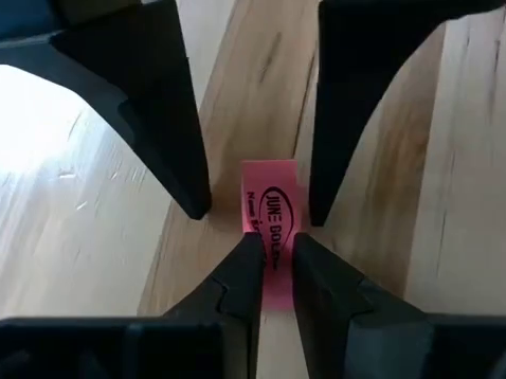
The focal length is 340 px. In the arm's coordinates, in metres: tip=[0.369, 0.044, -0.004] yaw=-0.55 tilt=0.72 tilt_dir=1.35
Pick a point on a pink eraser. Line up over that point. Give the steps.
Pink eraser: pixel (268, 210)
Spot straight below the gripper: (284, 254)
Error right in the image ~ -0.004 m
Error up in the image ~ 0.015 m
Image right, in the arm's axes = (cos(yaw), sin(yaw)) = (cos(-0.55), sin(-0.55)) = (0.853, -0.523)
Image up, in the arm's axes = (-sin(yaw), cos(yaw)) = (0.523, 0.853)
Move = error right * image right + error up * image up = -0.004 * (0.853, -0.523) + 0.015 * (0.523, 0.853) = (0.004, 0.015) m
New position = tip + move = (0.369, 0.044) + (0.004, 0.015) = (0.373, 0.059) m
Length of the move = sqrt(0.004**2 + 0.015**2) = 0.016 m
Lined up before the move (within 0.02 m)? 0.016 < 0.02, so yes
